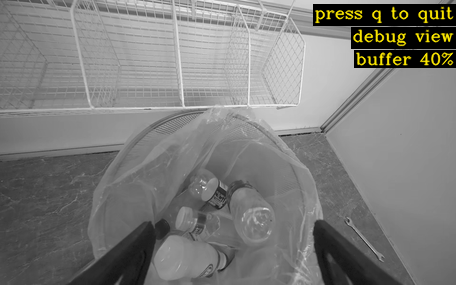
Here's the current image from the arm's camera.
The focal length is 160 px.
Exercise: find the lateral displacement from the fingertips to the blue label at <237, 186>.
Right by 16 millimeters
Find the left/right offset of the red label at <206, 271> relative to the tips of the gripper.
Left by 43 millimeters
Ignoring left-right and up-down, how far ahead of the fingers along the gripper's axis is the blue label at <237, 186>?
Approx. 194 millimeters
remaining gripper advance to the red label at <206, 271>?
Approx. 102 millimeters
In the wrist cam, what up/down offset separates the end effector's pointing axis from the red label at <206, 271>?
Down by 244 millimeters
